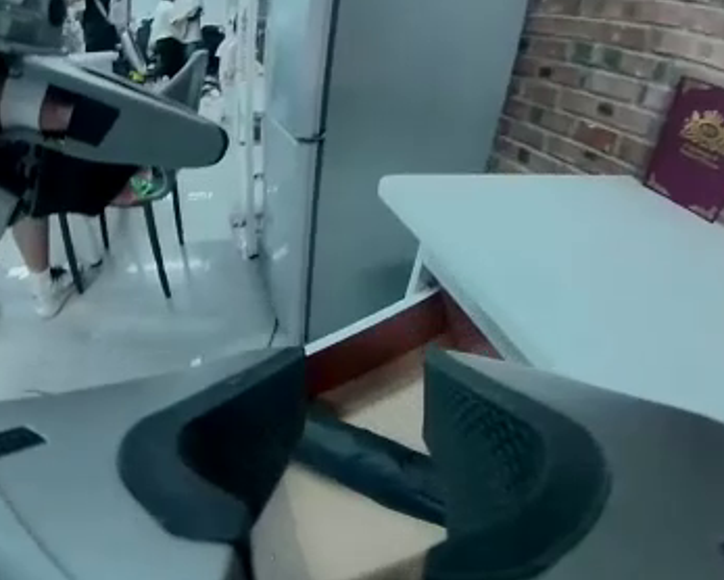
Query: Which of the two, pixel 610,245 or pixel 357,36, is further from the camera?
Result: Pixel 357,36
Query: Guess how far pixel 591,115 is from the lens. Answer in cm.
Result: 53.3 cm
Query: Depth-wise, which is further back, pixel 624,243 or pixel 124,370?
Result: Pixel 124,370
